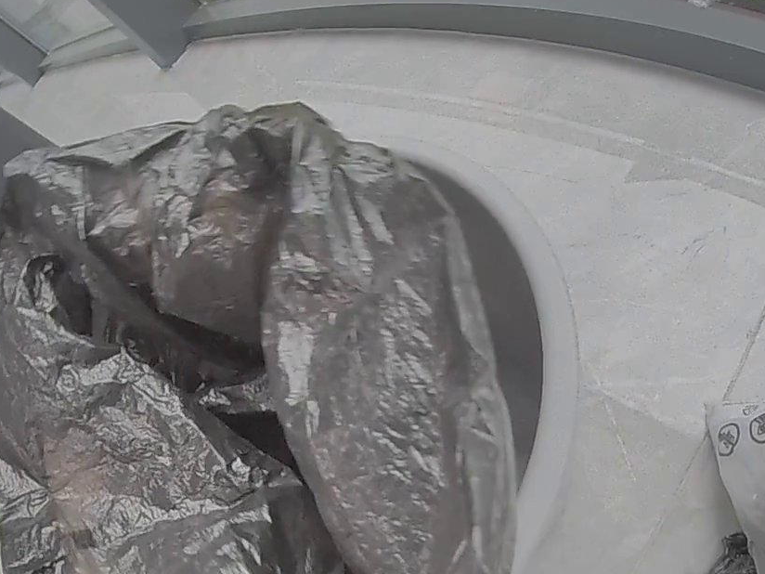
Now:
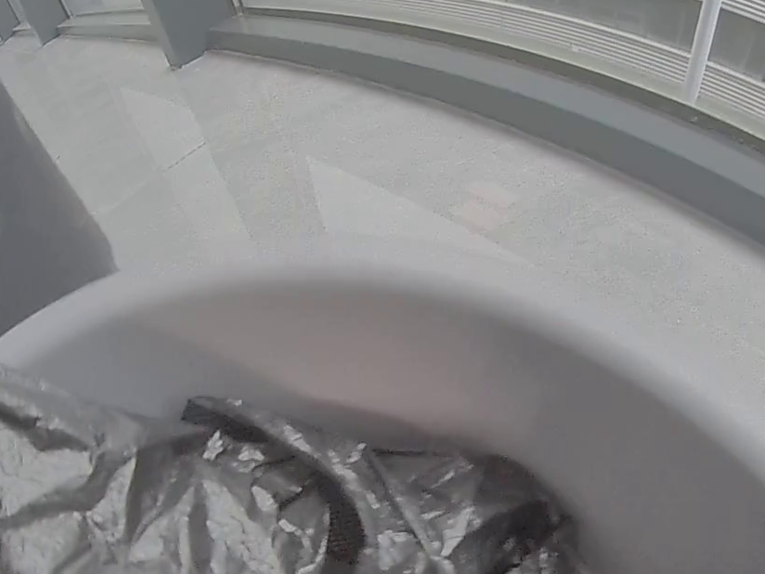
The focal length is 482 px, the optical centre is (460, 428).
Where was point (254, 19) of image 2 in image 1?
[220, 4]
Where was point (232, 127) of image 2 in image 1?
[236, 104]
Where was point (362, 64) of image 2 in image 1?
[324, 16]
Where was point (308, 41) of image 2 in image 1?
[273, 10]
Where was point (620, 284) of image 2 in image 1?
[571, 138]
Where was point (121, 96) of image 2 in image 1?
[131, 106]
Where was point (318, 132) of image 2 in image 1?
[307, 86]
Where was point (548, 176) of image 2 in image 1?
[498, 64]
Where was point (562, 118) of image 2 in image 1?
[496, 13]
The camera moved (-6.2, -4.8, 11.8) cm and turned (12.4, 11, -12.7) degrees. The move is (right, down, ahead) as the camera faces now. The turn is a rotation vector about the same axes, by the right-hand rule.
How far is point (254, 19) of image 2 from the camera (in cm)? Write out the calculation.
Match in image 1: (220, 4)
Lens distortion: too large to triangulate
Depth by eye ≈ 61.0 cm
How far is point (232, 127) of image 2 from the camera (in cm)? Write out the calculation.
Match in image 1: (236, 104)
Lens distortion: too large to triangulate
Depth by eye ≈ 51.8 cm
